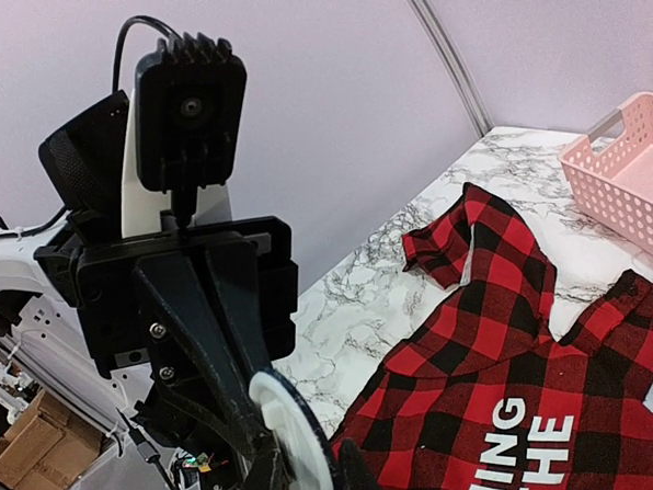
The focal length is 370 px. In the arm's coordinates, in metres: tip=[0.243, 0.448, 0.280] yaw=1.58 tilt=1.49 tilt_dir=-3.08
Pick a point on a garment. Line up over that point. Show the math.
Garment: at (489, 421)
Where the gripper would land: (308, 454)
Error right in the picture ≈ 0.035 m
Error up in the picture ≈ 0.120 m
Picture right, in the arm's axes = (cos(yaw), sin(yaw)) = (cos(1.58), sin(1.58)) = (-0.009, 1.000)
Picture up, in the arm's axes = (-sin(yaw), cos(yaw)) = (-1.000, -0.009)
Move = error right · picture right + error up · picture up = 0.035 · (-0.009, 1.000) + 0.120 · (-1.000, -0.009) = (-0.120, 0.034) m
New position = tip + move = (0.243, 0.448) + (-0.120, 0.034) = (0.123, 0.482) m
Distance to move = √((-0.120)² + 0.034²) = 0.125 m
Already lined up (within 0.02 m)? 0.125 ≥ 0.02, so no
